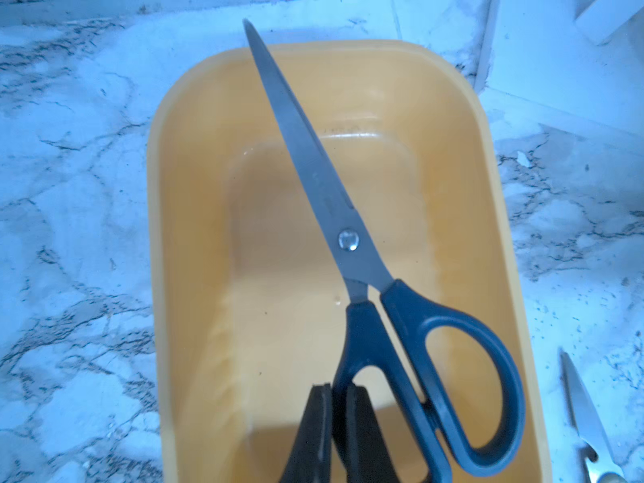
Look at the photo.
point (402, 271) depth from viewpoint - 7.4 inches
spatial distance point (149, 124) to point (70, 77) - 2.5 inches
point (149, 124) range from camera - 7.8 inches
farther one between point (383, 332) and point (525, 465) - point (525, 465)
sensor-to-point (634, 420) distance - 7.0 inches
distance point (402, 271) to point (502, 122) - 5.3 inches
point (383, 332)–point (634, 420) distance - 9.5 inches
